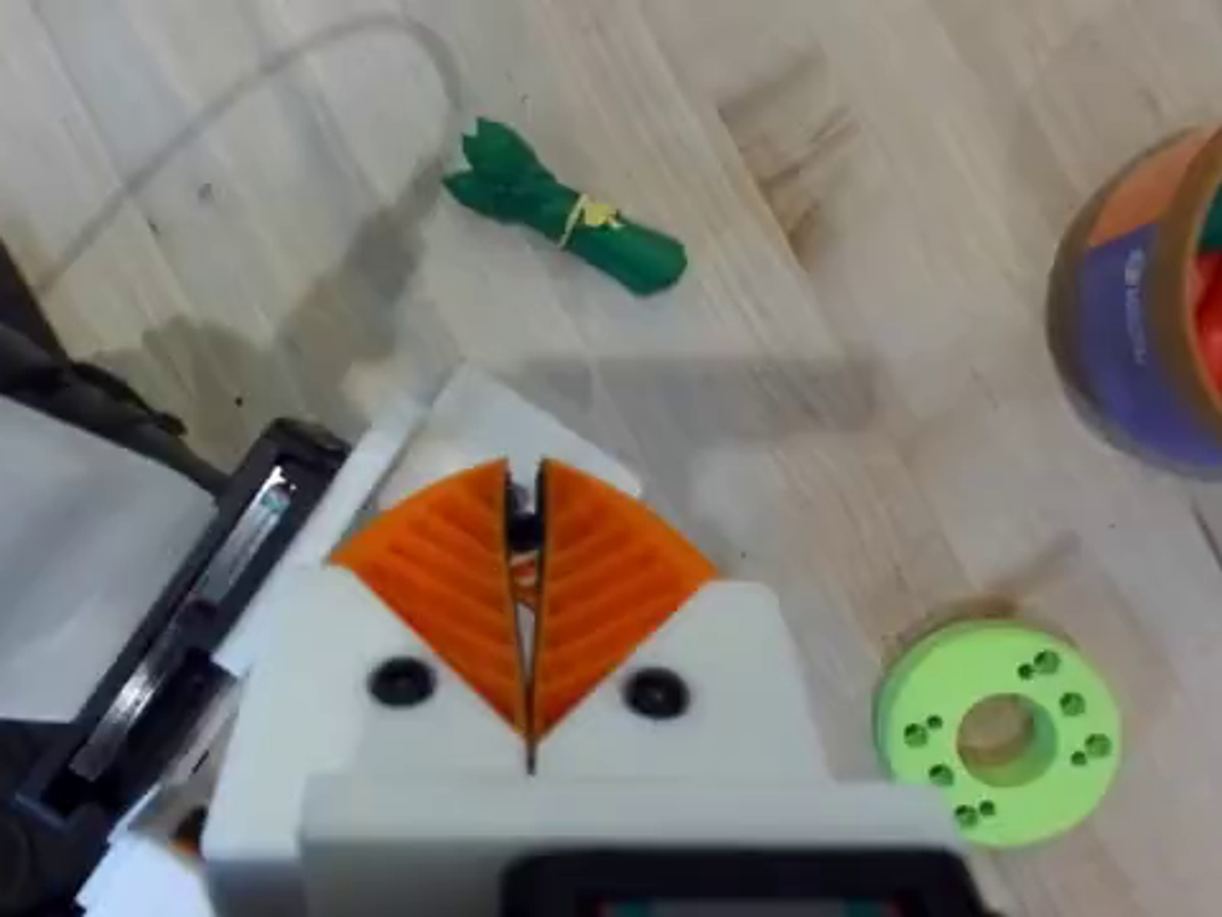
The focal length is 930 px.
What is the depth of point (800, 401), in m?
0.380
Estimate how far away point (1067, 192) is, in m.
0.369
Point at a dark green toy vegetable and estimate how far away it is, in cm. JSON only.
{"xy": [566, 210], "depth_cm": 36.0}
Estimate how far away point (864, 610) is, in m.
0.384
